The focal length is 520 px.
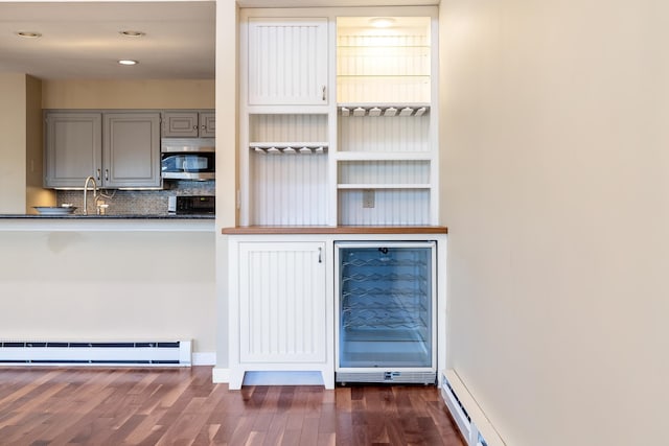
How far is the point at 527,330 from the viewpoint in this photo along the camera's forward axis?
160cm

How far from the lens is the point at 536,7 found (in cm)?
152

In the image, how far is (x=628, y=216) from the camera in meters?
1.03

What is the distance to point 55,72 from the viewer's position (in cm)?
527

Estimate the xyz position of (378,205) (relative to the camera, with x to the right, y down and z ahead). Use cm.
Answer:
(30, -12, 349)

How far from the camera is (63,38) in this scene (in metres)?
4.14

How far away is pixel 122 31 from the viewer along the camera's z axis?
13.0 ft

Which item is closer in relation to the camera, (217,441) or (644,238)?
(644,238)

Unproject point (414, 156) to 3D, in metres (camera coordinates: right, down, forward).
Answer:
(0.49, -0.41, 3.21)

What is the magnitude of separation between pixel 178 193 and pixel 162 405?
11.6 ft

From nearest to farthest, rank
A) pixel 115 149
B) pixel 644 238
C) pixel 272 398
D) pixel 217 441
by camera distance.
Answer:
pixel 644 238 → pixel 217 441 → pixel 272 398 → pixel 115 149

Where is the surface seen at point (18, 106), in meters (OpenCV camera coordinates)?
(-3.18, -1.18, 5.26)

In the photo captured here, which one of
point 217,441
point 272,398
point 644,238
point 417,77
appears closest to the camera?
point 644,238

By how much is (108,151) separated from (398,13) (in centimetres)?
370

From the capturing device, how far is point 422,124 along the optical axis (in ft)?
11.4

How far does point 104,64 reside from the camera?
16.4ft

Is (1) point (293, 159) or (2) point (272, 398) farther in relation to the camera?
(1) point (293, 159)

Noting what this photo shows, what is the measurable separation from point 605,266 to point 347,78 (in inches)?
103

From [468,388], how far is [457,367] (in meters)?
0.28

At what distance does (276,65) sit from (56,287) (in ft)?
6.65

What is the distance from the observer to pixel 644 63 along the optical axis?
38.6 inches

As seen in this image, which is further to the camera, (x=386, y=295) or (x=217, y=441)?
(x=386, y=295)

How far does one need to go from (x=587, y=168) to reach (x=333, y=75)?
225cm
